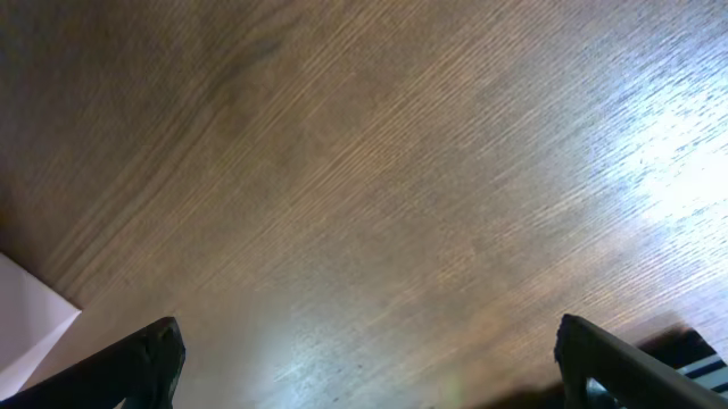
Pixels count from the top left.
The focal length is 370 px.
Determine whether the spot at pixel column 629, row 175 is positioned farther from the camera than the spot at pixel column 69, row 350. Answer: no
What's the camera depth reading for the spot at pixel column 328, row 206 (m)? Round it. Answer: The spot at pixel column 328, row 206 sits about 0.25m away.
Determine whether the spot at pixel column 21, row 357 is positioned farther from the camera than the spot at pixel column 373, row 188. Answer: yes
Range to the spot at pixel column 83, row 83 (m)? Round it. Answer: Its depth is about 0.24m.
